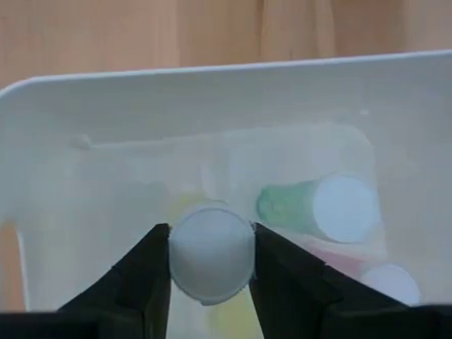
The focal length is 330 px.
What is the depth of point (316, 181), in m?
0.130
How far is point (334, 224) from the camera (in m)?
0.123
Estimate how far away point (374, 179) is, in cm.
19.0
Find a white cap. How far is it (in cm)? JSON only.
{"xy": [345, 199], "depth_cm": 12.4}
